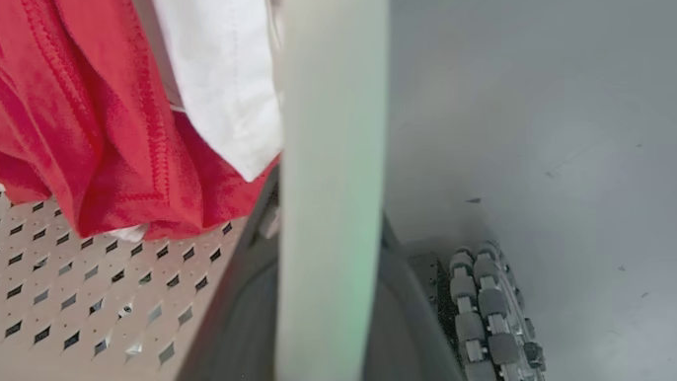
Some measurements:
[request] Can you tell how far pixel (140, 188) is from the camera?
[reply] Its depth is about 6.8 inches.
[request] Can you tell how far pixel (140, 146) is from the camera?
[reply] Its depth is about 6.2 inches.
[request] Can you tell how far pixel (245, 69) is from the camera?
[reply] Its depth is about 6.1 inches.
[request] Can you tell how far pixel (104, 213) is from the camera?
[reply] Its depth is about 7.1 inches.
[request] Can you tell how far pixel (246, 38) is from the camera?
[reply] Its depth is about 5.9 inches.
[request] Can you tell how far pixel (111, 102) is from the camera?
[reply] Its depth is about 6.1 inches.
